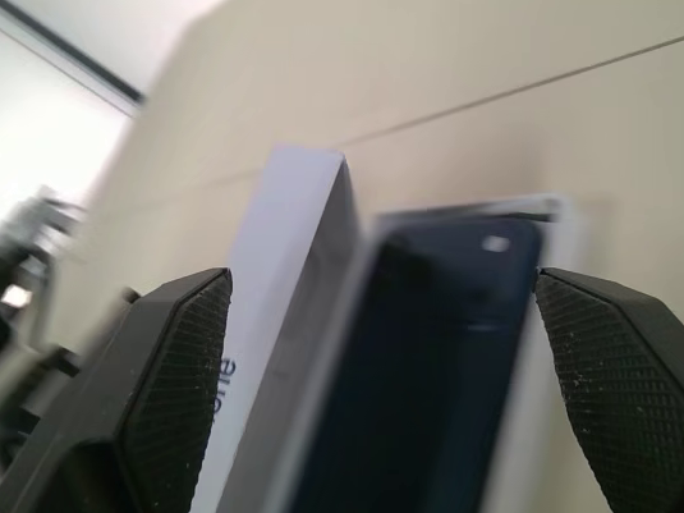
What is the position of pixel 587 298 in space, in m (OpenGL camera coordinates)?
(0.040, -0.007, -0.082)

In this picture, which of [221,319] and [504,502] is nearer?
[221,319]

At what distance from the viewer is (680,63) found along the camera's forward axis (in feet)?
0.61

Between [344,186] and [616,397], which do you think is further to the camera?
[344,186]

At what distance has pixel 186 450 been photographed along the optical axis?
0.07 metres

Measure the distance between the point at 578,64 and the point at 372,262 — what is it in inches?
4.94

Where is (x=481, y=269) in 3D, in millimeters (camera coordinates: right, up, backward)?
(49, -4, -178)

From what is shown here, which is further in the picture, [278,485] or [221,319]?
[278,485]

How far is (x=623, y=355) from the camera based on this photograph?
0.07 metres

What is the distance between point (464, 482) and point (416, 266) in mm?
83

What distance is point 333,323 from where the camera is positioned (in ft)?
0.72

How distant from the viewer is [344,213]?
0.20m

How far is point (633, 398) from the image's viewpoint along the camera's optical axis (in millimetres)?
69

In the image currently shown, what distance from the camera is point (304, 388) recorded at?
208 mm

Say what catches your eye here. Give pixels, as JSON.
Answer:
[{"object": "white box", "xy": [523, 360]}]

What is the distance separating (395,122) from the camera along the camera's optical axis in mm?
298

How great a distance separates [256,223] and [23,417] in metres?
0.12
